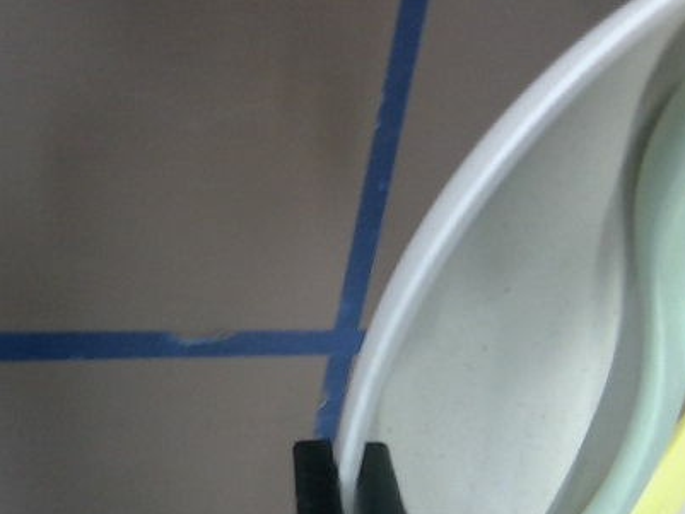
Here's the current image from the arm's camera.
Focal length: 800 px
1. Please compute the straight-line distance between the spot at pixel (65, 33) and the spot at pixel (470, 202). I need it in inches.
5.5 inches.
2. camera to the spot at pixel (470, 202) distance pls
I need it in inches.
5.4 inches.
3. From where this photo was taken, how far away is the spot at pixel (359, 443) (inches)?
5.6 inches.
4. Please tell me the depth of the spot at pixel (65, 33) as seen from the camera. I need it in inches.
8.7 inches.
5. camera to the spot at pixel (557, 146) longer than camera to the spot at pixel (545, 431)?
No.
6. Camera-to-spot at pixel (260, 311) range (inches)?
10.9 inches.
